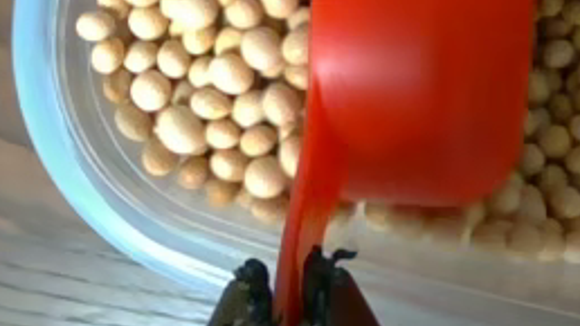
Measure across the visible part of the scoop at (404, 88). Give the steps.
True span: about 3.3 cm
Edge pixels: (311, 76), (525, 104)
Apparent span = sqrt((525 - 311)^2 + (104 - 76)^2) = 216 px
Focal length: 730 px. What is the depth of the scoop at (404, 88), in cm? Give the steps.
Depth = focal length * true span / apparent span = 730 * 3.3 / 216 = 11.2 cm
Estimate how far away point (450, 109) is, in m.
0.105
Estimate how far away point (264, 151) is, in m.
0.128
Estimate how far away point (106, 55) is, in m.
0.125
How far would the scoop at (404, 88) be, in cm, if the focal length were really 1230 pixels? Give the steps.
Depth = focal length * true span / apparent span = 1230 * 3.3 / 216 = 18.8 cm
